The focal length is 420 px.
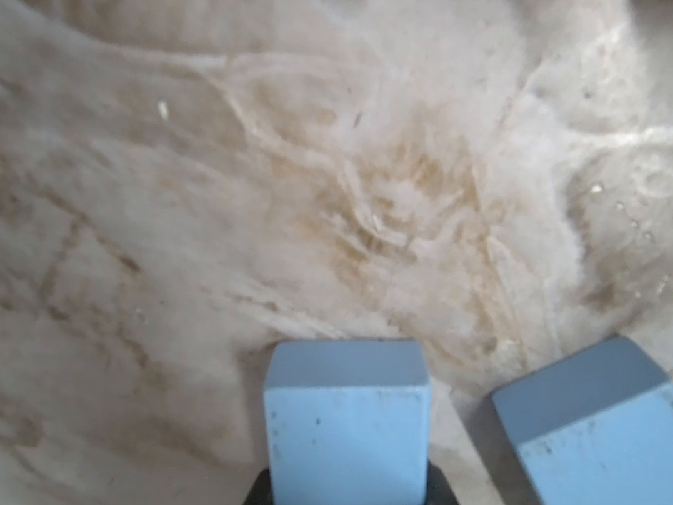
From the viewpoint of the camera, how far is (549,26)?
0.064 meters

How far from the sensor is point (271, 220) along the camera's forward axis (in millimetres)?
77

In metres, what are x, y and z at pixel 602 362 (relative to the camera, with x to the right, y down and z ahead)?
(0.051, 0.020, 0.078)

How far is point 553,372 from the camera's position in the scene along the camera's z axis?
0.082 m

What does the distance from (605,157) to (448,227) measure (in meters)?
0.029

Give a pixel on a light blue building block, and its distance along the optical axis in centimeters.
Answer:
(347, 434), 7.2 centimeters

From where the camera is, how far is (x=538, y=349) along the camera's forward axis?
0.084 meters

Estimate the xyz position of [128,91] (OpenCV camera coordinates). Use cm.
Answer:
(-3.4, -2.5, 7.0)

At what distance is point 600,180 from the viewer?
0.072 metres

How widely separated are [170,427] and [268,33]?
7.7cm

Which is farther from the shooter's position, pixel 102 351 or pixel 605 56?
pixel 102 351

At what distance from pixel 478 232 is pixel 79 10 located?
0.074 m

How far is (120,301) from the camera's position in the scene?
8.4cm

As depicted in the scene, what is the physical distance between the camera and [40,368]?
0.294 ft

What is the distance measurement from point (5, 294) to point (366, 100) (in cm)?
7.7

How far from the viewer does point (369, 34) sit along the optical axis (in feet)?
0.216
